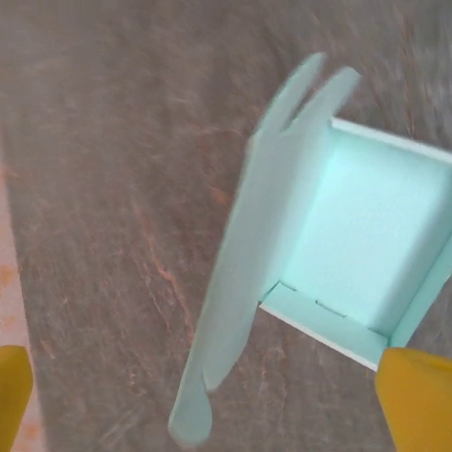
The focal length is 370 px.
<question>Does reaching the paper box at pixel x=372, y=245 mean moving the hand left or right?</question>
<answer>right</answer>
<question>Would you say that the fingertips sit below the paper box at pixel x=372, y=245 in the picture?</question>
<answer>yes</answer>
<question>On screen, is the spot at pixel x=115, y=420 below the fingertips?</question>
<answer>yes</answer>
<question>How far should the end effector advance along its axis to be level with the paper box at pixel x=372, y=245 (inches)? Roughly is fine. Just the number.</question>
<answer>7</answer>
